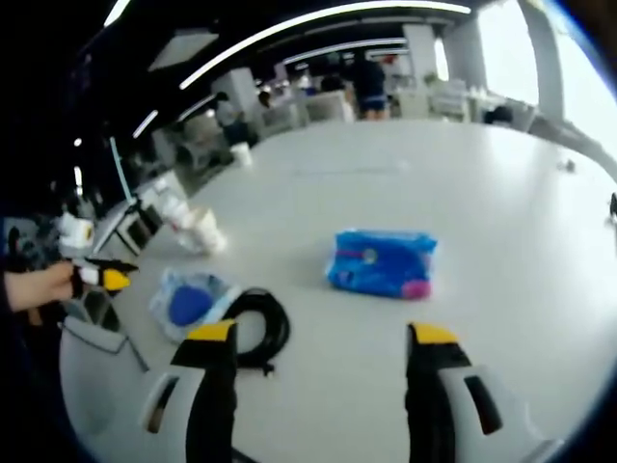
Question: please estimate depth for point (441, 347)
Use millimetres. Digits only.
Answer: 70

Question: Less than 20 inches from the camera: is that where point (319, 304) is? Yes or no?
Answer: yes

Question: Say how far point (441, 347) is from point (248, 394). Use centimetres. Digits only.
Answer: 20.7

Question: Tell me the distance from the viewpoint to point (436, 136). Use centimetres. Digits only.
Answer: 58.1

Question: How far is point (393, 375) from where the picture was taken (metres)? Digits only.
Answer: 0.156

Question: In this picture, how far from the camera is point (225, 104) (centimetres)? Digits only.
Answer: 264.3

